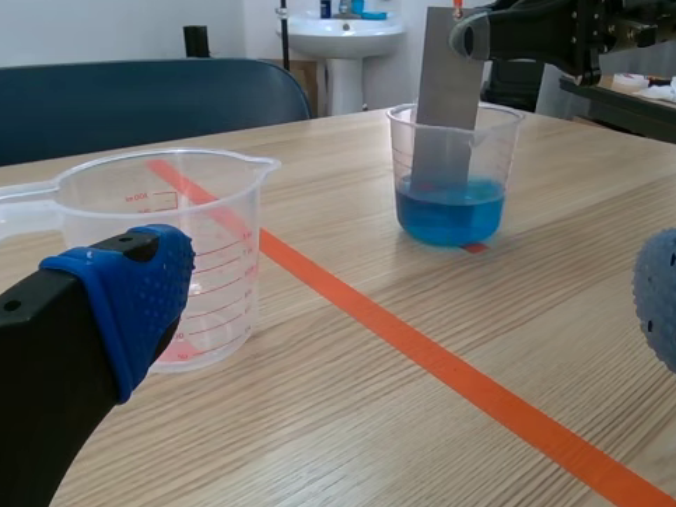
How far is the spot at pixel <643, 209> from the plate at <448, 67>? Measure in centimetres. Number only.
22.9

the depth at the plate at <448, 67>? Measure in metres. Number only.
0.362

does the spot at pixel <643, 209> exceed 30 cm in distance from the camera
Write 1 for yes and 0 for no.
1

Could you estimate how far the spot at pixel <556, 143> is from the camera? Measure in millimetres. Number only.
656

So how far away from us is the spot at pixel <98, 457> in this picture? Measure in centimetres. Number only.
21.6

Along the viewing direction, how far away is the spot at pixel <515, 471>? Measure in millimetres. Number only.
209

